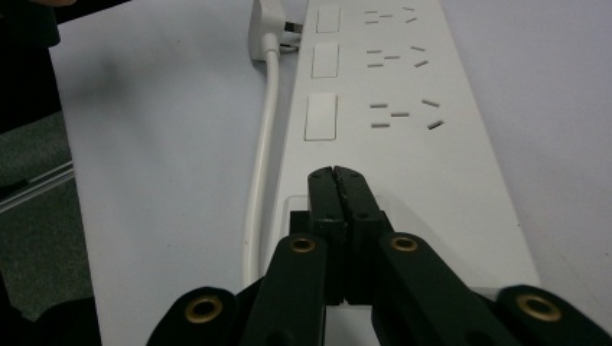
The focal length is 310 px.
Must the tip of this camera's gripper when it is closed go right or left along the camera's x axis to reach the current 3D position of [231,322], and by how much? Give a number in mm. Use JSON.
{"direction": "left", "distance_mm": 21}

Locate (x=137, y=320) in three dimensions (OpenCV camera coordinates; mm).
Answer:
(-67, 59, 124)

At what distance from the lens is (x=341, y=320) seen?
3.41 inches

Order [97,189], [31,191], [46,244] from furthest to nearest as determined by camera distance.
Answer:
[31,191] > [46,244] > [97,189]

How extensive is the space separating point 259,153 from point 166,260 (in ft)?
0.208

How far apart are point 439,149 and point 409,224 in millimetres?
41

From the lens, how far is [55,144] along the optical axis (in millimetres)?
1229

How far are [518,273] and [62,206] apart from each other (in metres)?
1.297

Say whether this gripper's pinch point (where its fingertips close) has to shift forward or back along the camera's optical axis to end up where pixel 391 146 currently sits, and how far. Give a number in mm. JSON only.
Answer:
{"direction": "forward", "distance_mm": 19}

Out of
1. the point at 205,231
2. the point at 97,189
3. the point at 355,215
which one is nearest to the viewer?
the point at 355,215

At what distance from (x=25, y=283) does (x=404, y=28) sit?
119.4cm

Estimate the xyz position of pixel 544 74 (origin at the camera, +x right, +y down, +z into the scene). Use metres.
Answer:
(0.138, -0.057, 0.179)

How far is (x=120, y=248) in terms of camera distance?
14.5 centimetres

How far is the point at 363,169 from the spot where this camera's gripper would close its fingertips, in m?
0.021

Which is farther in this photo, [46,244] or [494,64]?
[46,244]

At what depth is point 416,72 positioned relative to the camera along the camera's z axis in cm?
15.7

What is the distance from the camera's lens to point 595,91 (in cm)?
16.6

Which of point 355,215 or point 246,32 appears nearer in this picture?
point 355,215

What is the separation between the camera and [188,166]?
171mm

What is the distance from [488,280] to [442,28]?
145mm

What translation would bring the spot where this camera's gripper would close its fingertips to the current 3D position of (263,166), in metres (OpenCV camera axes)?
(-0.029, -0.009, 0.035)

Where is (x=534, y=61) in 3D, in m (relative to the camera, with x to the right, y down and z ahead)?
(0.137, -0.067, 0.187)

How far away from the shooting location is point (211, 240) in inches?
5.60

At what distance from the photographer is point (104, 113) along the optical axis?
0.210m

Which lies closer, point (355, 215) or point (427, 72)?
point (355, 215)

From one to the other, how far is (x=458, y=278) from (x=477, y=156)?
0.260 ft

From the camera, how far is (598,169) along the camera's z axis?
0.453 feet
